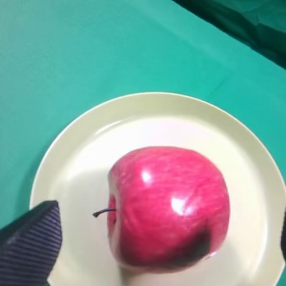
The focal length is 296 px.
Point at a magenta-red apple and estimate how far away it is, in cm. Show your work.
Pixel: (169, 206)
Endpoints: (169, 146), (169, 271)
Span in the image = 271 - 146 = 125 px
Real span ≈ 6.0 cm
Depth = focal length × real span / span in the image = 296 × 6.0 / 125 = 14.2 cm
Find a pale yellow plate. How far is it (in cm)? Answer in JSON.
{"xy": [252, 156], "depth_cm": 25.3}
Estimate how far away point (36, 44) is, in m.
0.30
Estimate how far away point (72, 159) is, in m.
0.23
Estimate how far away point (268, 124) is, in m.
0.29
